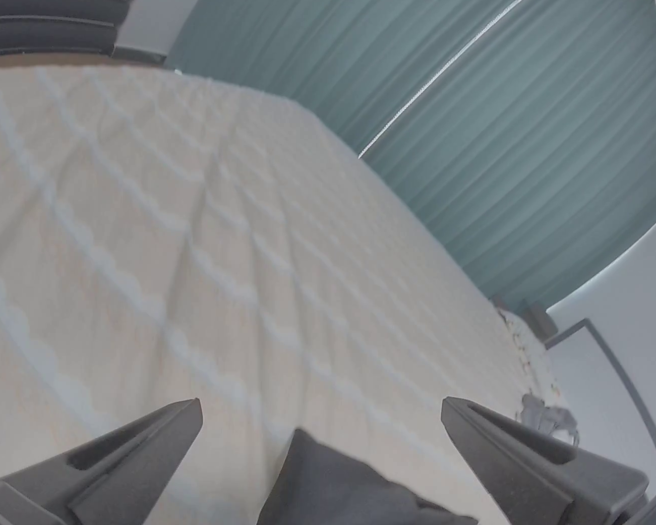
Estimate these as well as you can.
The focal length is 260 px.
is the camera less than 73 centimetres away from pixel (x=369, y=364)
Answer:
Yes
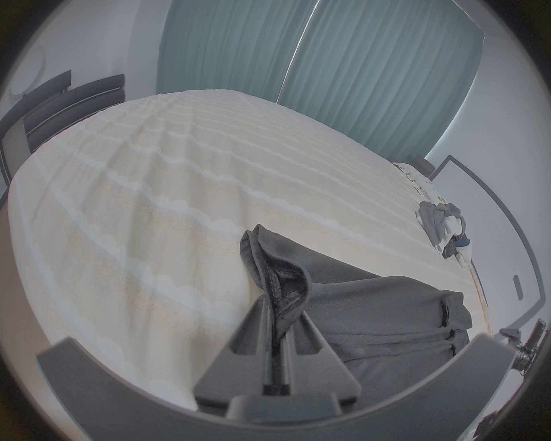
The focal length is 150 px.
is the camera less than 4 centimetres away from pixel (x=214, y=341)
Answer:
No
